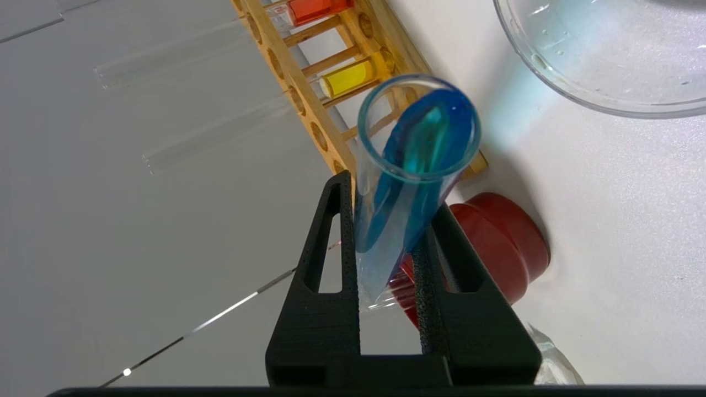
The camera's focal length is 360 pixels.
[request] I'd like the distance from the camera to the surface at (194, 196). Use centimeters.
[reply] Depth: 41.7 cm.
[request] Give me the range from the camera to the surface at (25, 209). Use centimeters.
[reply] Looks like 38.5 cm.
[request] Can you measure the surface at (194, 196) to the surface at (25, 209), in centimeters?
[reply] Somewhere around 17.6 cm.
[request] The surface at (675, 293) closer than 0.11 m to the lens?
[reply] No.
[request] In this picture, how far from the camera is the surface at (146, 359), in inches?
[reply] Maybe 15.1 in.
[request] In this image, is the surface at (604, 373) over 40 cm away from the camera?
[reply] No.
